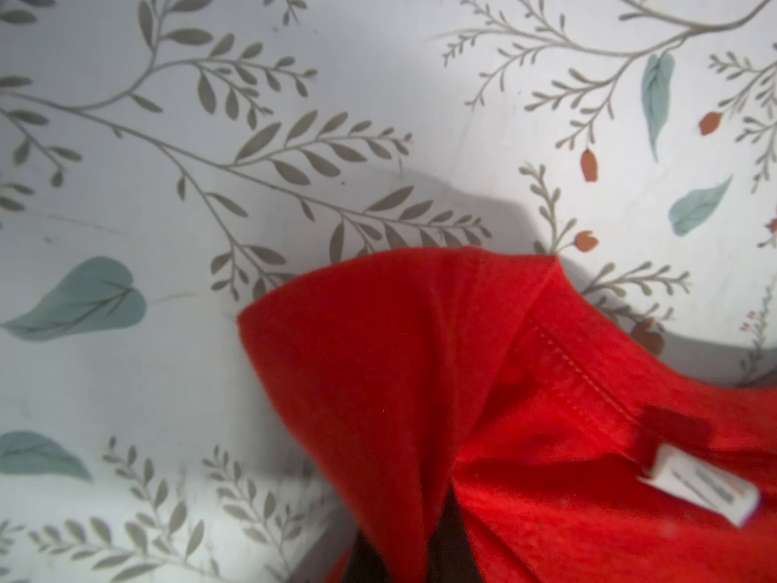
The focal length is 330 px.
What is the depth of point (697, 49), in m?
0.116
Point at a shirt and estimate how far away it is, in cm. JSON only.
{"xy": [496, 405], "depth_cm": 10.3}
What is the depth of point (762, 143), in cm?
12.3
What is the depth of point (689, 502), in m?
0.108
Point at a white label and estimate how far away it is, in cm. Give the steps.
Location: (698, 494)
Edge pixels: (693, 504), (712, 464)
Span in the image = √((712 − 693)² + (504 − 464)²) = 44 px
Physical span ≈ 1.3 cm
Distance = focal length × physical span / span in the image = 330 × 1.3 / 44 = 9.8 cm
